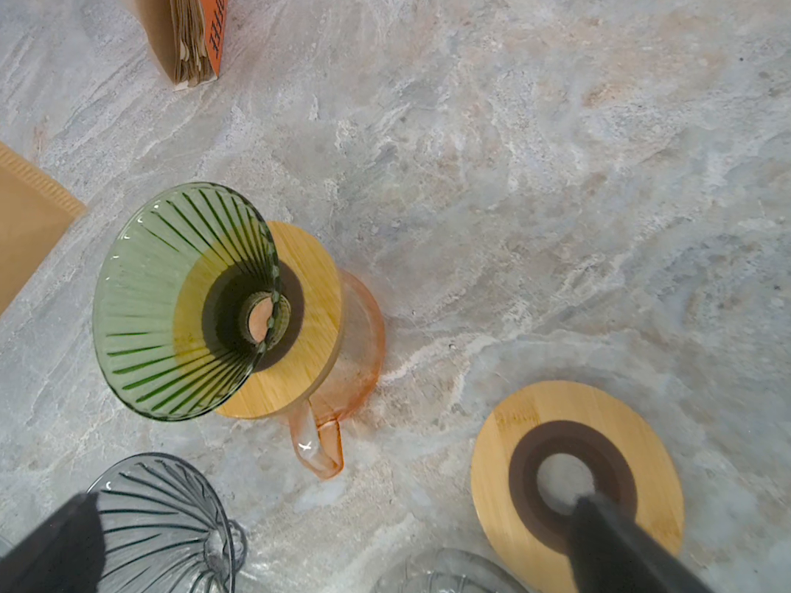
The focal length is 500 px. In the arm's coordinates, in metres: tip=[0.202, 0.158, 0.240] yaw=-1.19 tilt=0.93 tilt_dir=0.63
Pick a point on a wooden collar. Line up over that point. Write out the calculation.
Wooden collar: pixel (304, 325)
Going straight down, the gripper lands at: (456, 491)
Gap right in the picture ~ -0.059 m
Gap up in the picture ~ 0.074 m
Picture right, in the arm's axes = (cos(yaw), sin(yaw)) = (cos(-1.19), sin(-1.19)) = (0.372, -0.928)
Picture up, in the arm's axes = (-sin(yaw), cos(yaw)) = (0.928, 0.372)
Move = gap right * picture right + gap up * picture up = -0.059 * (0.372, -0.928) + 0.074 * (0.928, 0.372) = (0.047, 0.082) m
Goal = tip + move = (0.202, 0.158) + (0.047, 0.082) = (0.249, 0.240) m
Distance to move = sqrt(0.047**2 + 0.082**2) = 0.095 m
Lined up before the move (within 0.02 m)? 0.095 >= 0.02, so no
